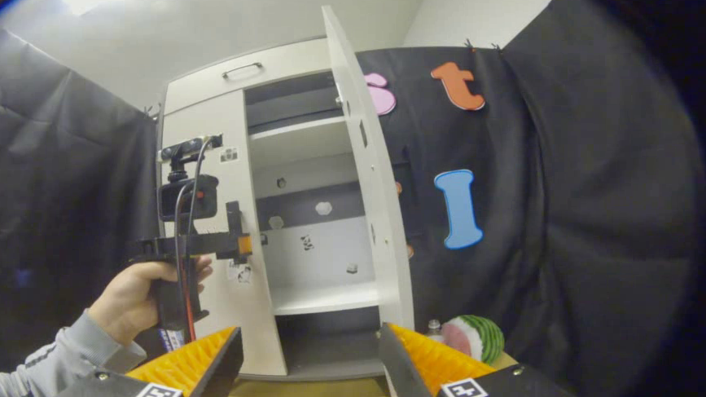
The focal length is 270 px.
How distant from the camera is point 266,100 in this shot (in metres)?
0.647

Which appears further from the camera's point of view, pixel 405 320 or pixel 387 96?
pixel 387 96

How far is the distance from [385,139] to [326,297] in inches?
24.87

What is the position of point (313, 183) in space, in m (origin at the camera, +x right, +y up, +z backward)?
(-0.119, 0.055, -0.797)

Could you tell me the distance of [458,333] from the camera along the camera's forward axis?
25.37 inches

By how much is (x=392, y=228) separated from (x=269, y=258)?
1.958 feet

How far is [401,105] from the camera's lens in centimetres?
92.1

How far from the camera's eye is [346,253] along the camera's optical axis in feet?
2.515

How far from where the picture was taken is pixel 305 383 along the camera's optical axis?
560mm

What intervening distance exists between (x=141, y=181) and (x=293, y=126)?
0.769 m

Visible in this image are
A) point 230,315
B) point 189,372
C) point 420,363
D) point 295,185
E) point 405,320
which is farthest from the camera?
point 295,185

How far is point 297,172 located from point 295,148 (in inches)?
5.20

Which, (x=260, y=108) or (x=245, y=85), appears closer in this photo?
(x=245, y=85)

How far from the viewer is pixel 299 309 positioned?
0.473 metres

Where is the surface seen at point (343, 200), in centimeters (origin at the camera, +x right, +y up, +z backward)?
(-2.9, -0.5, -78.7)

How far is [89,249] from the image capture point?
495mm

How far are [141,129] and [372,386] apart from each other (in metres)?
1.399

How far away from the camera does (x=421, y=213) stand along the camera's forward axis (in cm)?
87.0

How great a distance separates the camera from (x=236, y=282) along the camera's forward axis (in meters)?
0.464

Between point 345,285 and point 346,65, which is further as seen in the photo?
point 345,285

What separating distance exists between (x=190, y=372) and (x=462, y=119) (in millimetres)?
1035

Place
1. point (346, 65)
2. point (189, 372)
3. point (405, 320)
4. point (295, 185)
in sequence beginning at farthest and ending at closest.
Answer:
point (295, 185) > point (346, 65) > point (405, 320) > point (189, 372)

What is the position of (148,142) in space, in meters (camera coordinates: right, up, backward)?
(-0.899, 0.322, -0.893)
